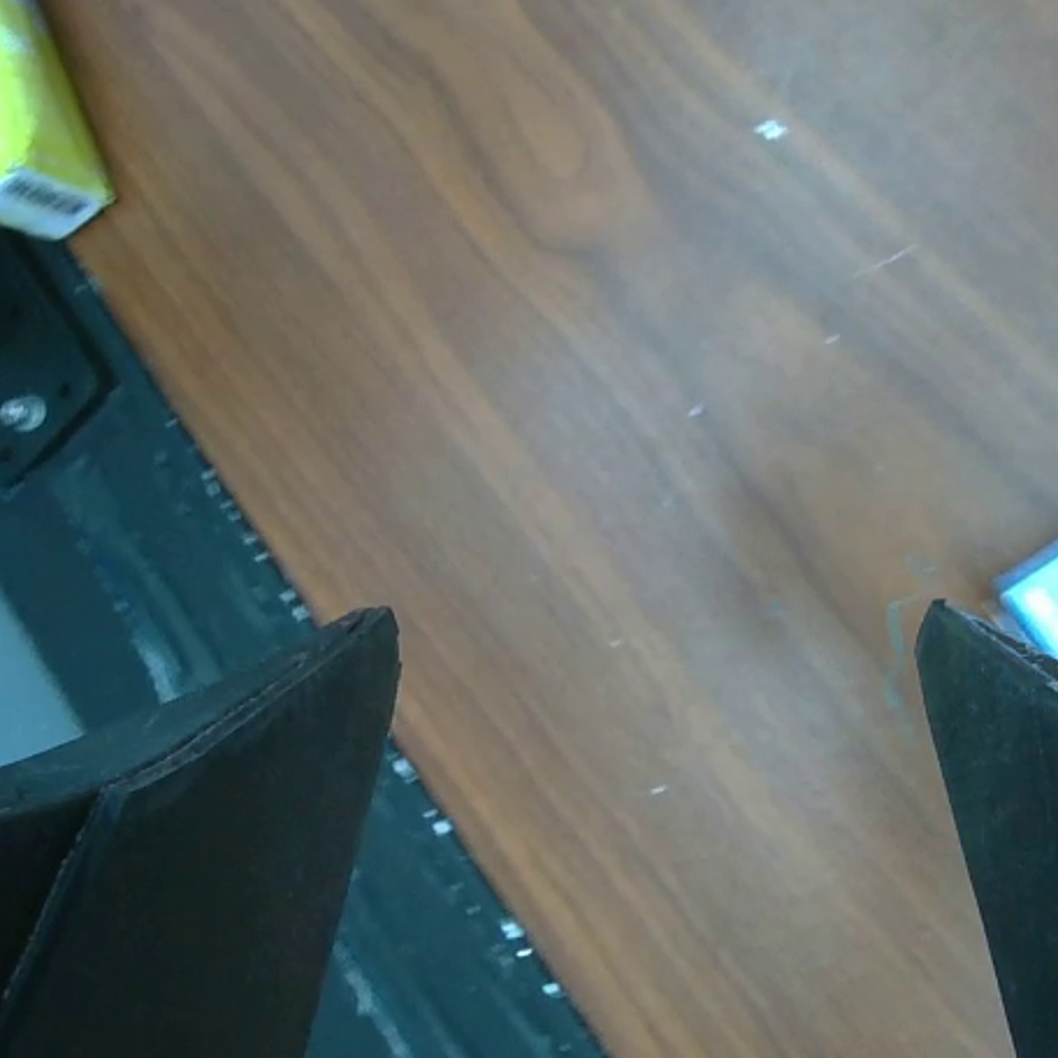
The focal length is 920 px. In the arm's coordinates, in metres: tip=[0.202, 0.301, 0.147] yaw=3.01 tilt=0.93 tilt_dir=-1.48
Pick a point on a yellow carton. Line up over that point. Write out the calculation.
Yellow carton: pixel (24, 165)
Going straight down, the gripper lands at: (783, 582)
Offset right in the image ≈ -0.263 m
Offset up in the image ≈ 0.145 m
Image right, in the arm's axes = (cos(yaw), sin(yaw)) = (cos(3.01), sin(3.01)) = (-0.991, 0.131)
Image up, in the arm's axes = (-sin(yaw), cos(yaw)) = (-0.131, -0.991)
Move = offset right * image right + offset up * image up = -0.263 * (-0.991, 0.131) + 0.145 * (-0.131, -0.991) = (0.242, -0.178) m
Target = tip + move = (0.202, 0.301) + (0.242, -0.178) = (0.444, 0.123) m
Length of the move = sqrt(0.242^2 + (-0.178)^2) = 0.300 m
Lined up to begin with (within 0.02 m)? 0.300 >= 0.02, so no
